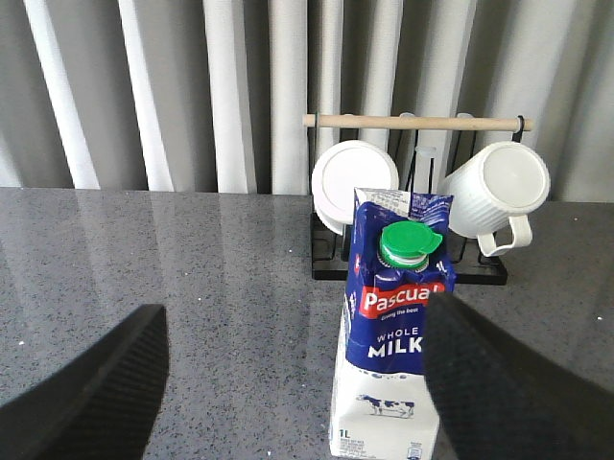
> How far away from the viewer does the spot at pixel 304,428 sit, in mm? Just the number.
385
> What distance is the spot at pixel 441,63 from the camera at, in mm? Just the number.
597
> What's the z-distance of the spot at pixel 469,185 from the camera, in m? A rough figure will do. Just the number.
0.47
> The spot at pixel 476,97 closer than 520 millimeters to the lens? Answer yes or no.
no
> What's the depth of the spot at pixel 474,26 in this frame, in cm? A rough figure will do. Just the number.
60
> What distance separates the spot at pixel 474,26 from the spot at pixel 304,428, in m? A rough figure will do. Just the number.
0.51
